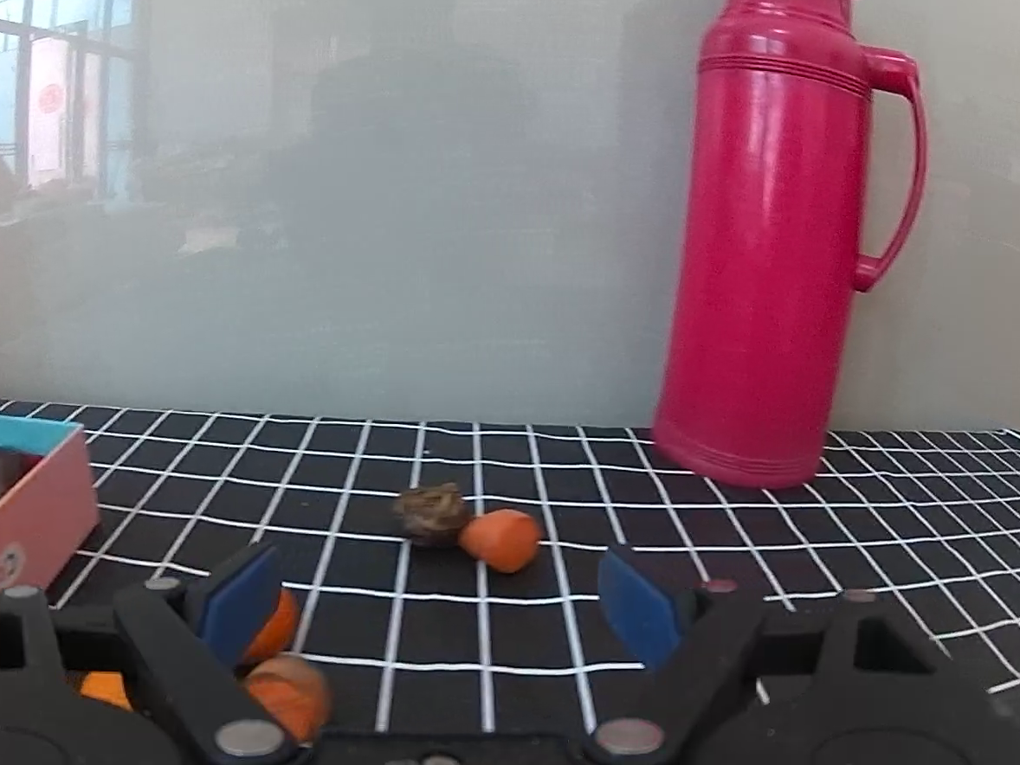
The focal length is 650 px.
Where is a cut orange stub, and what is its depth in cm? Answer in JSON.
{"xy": [287, 684], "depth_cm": 19.8}
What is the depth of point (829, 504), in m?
0.38
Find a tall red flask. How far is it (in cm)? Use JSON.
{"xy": [772, 271], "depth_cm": 37.1}
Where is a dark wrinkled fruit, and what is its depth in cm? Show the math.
Location: (431, 513)
Edge pixels: (400, 522), (470, 510)
Apparent span = sqrt((470 - 400)**2 + (522 - 510)**2) = 71 px
Physical span ~ 3.6 cm
Distance from the camera = focal length * physical span / apparent span = 650 * 3.6 / 71 = 33.0 cm
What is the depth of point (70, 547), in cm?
28.6
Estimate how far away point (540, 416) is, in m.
0.52
